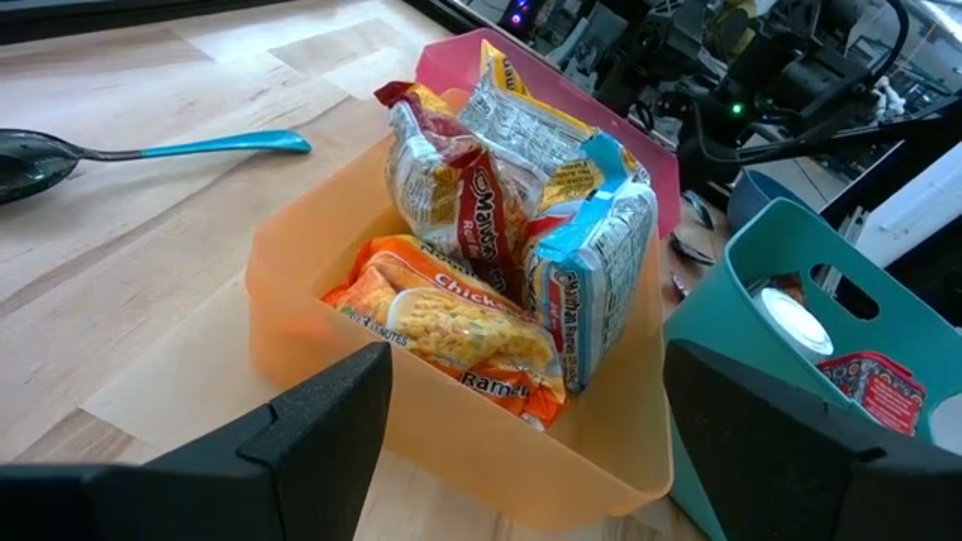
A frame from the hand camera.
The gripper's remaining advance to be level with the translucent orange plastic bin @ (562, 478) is 2.1 in.
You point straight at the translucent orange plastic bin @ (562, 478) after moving 0.8 in right and 3.3 in down.
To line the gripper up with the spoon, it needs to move 8.3 in left.
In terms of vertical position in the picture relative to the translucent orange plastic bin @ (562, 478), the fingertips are further up.
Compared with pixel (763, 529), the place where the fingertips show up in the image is higher.
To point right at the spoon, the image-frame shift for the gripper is up.
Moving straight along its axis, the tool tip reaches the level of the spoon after 4.9 in.
